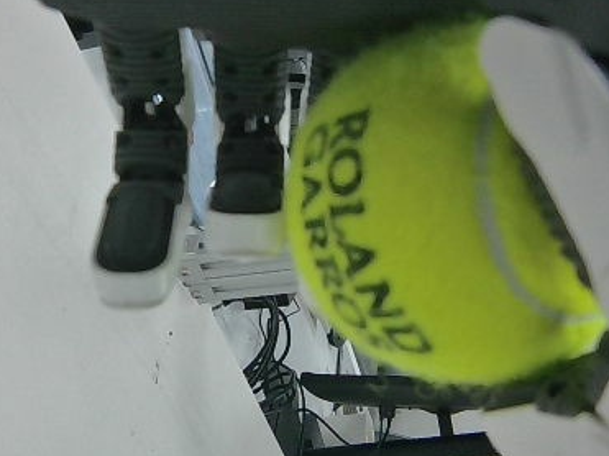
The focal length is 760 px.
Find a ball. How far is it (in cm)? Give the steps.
Position in the image: (427, 255)
Edges: (353, 63), (487, 384)
Apparent size = √((487 − 353)² + (384 − 63)²) = 348 px
Physical size ≈ 5.6 cm
Distance from the camera = focal length × physical size ÷ apparent size = 760 × 5.6 ÷ 348 = 12.2 cm
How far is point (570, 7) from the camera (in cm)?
7.8
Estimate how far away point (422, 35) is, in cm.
10.2
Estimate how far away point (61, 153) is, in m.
0.542
